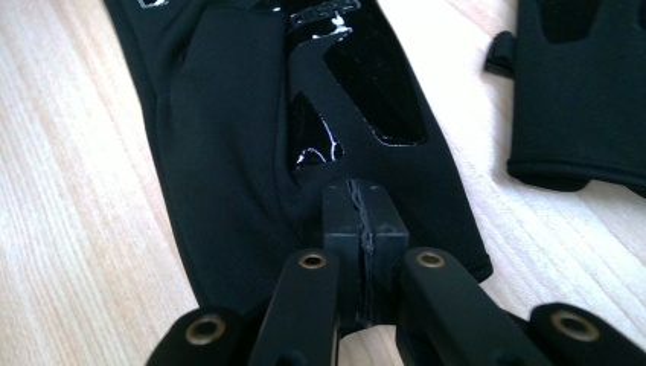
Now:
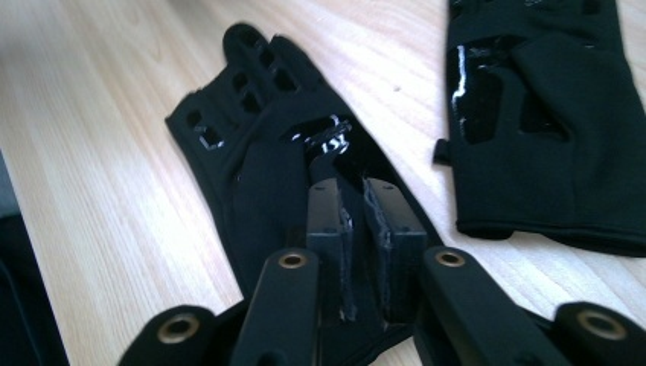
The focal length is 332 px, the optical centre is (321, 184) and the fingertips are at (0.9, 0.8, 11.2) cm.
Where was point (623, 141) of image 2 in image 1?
out of view
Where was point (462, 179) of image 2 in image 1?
[527, 98]
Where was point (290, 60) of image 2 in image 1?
out of view
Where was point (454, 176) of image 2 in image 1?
[515, 93]
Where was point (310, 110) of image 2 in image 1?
out of view
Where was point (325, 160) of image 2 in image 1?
[314, 50]
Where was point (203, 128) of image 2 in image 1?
out of view
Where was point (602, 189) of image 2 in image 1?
out of view
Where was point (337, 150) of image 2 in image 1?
[335, 36]
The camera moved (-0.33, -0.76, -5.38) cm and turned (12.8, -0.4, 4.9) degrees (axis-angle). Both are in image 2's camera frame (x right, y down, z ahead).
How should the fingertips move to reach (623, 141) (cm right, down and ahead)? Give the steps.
Match in image 1: out of view, so can't triangulate
Depth by eye ≈ 16.1 cm
Right of the camera ≈ 14.8 cm
Down from the camera ≈ -2.1 cm
From the fingertips = (right, down, depth) - fingertips = (14.8, -2.1, 16.1) - (0.9, 0.8, 11.2) = (13.9, -2.9, 4.9) cm
Between the fingers? no
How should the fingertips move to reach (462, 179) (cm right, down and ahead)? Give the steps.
Match in image 1: (527, 98)
Lens distortion: small
Corrected for the turn = (527, 98) rotated by (-12.8, 0.4, -4.9) degrees = (518, 157)
Parallax in x = 518 - 462 = 56 px
Pixels from centre = 518 - 321 = 197 px
Depth = (focal length · move right - pixels from centre · move ahead) / parallax = (332 · (-0.33) - 197 · (-5.38)) / 56 = (-109.56 - (-1059.86)) / 56 = 950.3 / 56 = 17.0 cm
Right of the camera = (x - centre x) · depth / focal length = (462 - 321) · 17.0 / 332 = 7.2 cm
Down from the camera = (y - centre y) · depth / focal length = (179 - 184) · 17.0 / 332 = -0.3 cm
From the fingertips = (right, down, depth) - fingertips = (7.2, -0.3, 17.0) - (0.9, 0.8, 11.2) = (6.3, -1.1, 5.8) cm
Between the fingers? no
